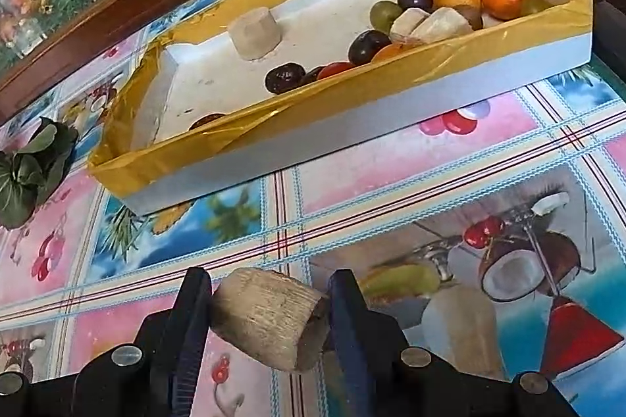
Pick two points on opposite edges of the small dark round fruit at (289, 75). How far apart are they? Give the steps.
Real span: about 2.7 cm
Edge pixels: (266, 86), (303, 69)
Span in pixels = sqrt((303 - 266)^2 + (86 - 69)^2) = 41 px
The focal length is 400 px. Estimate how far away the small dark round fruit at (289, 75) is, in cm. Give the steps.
Depth = focal length * real span / span in pixels = 400 * 2.7 / 41 = 26.3 cm
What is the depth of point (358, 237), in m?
0.17
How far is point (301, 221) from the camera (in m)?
0.19
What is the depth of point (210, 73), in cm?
33.2
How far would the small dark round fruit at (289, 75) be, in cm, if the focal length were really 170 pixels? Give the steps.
Depth = focal length * real span / span in pixels = 170 * 2.7 / 41 = 11.2 cm
